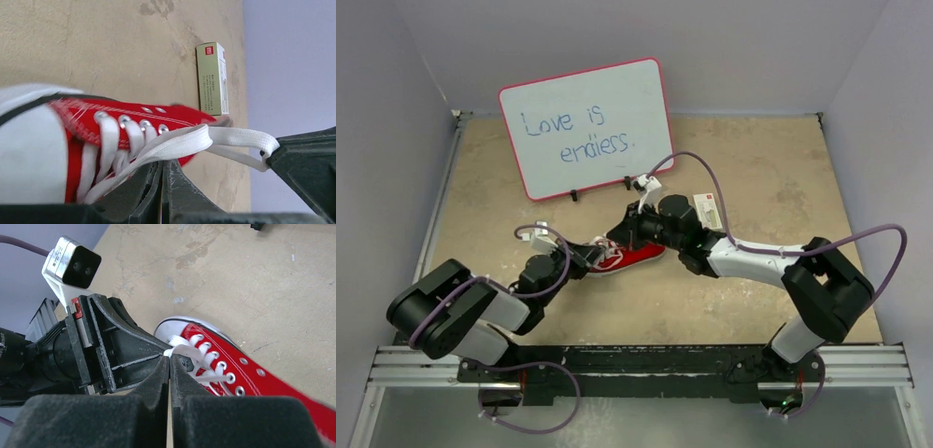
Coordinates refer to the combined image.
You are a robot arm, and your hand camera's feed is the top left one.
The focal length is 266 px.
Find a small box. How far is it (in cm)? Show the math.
Pixel: (212, 77)
Edge pixels: (197, 80), (226, 78)
Apparent size = √((226 − 197)² + (80 − 78)²) = 29 px
True size ≈ 4.5 cm
Depth = focal length × true size / apparent size = 266 × 4.5 / 29 = 41.3 cm
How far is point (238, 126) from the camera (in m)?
0.654
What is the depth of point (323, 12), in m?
0.756
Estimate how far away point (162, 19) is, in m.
0.319
